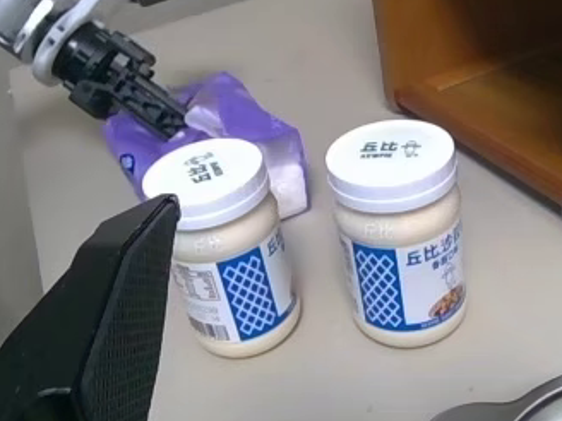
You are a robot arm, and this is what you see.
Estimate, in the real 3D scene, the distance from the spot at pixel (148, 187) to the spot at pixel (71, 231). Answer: Roughly 16.7 centimeters.
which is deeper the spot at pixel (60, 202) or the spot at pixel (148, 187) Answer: The spot at pixel (60, 202).
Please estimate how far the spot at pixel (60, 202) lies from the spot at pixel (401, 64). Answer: Roughly 25.1 centimeters.
